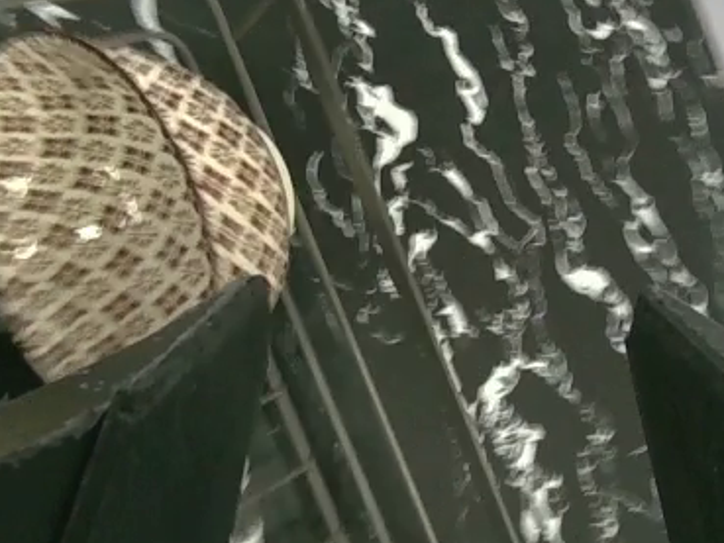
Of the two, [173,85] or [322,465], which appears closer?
[173,85]

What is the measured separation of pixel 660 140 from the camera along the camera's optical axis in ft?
1.46

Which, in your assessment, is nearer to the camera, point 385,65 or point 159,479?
point 159,479

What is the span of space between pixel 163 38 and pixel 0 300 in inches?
5.05

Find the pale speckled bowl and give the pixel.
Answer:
(112, 226)

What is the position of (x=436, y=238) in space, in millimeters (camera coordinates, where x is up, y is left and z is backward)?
(16, -36, -370)

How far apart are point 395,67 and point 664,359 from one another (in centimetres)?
27.5

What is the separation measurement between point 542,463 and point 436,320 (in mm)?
91

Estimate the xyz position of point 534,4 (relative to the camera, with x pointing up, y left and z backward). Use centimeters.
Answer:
(15.1, -9.7, -41.6)

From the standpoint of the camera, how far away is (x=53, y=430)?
0.09 m

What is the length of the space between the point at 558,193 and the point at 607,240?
0.04 meters

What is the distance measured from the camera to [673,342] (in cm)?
11.8

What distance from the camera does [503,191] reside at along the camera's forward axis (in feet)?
1.28

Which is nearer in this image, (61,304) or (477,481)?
(61,304)

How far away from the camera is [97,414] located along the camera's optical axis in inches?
3.56

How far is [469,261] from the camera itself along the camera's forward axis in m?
0.38

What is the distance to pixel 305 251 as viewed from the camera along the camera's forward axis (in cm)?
34.1

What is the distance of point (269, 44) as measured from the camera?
0.35 m
